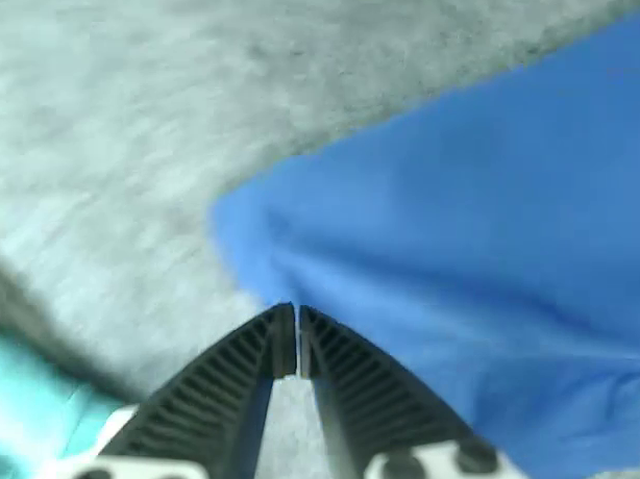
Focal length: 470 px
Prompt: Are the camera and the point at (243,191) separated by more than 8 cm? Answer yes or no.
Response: yes

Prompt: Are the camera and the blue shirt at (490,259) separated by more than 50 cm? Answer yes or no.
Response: no

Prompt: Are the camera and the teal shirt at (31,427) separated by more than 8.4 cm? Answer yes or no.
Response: yes

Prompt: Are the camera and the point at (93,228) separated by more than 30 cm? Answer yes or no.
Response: no

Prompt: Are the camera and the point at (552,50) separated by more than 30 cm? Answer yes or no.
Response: no

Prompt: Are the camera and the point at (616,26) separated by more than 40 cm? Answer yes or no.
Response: no

